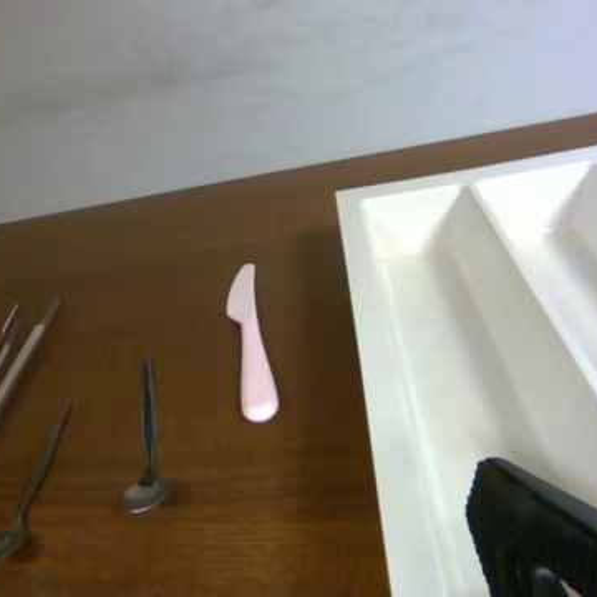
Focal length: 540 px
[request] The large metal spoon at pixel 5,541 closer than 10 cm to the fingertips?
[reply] no
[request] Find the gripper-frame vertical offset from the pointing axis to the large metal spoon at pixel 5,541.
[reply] 16.7 cm down
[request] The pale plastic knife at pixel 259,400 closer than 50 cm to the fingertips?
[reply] yes
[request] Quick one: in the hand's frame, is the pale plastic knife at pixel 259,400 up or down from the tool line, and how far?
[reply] 12.0 cm down
